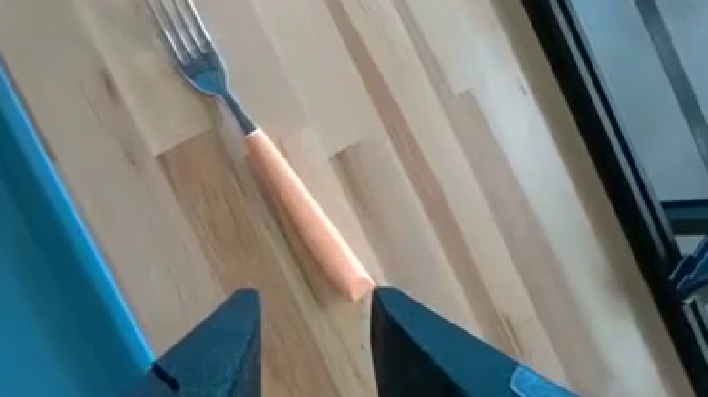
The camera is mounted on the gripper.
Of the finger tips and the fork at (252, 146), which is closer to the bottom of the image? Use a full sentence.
The finger tips are nearer the bottom of the image than the fork at (252, 146).
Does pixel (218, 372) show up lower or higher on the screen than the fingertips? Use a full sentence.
In the photo, pixel (218, 372) appears lower than the fingertips.
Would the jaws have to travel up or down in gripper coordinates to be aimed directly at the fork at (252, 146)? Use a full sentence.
For pointing at the fork at (252, 146), the required vertical shift in the end effector's frame is down.
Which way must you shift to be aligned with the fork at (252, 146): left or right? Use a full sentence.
To bring the tool in line with the fork at (252, 146), nudge it left.
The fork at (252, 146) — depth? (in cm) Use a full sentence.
The estimated depth of the fork at (252, 146) from the camera is 34.6 cm.
